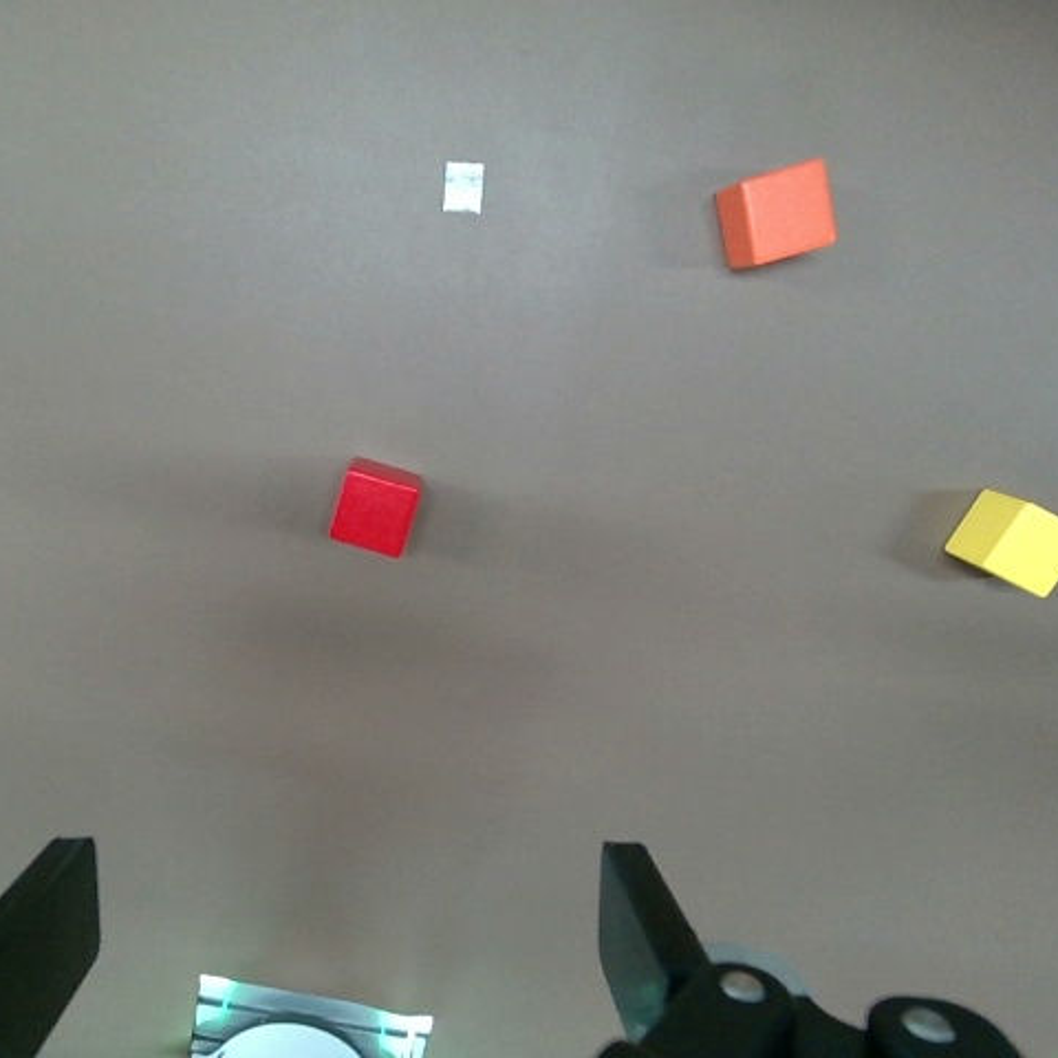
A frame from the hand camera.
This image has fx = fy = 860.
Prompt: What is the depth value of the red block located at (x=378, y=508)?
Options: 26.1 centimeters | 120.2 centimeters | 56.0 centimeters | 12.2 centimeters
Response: 56.0 centimeters

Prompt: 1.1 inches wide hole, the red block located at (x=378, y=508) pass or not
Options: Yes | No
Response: No

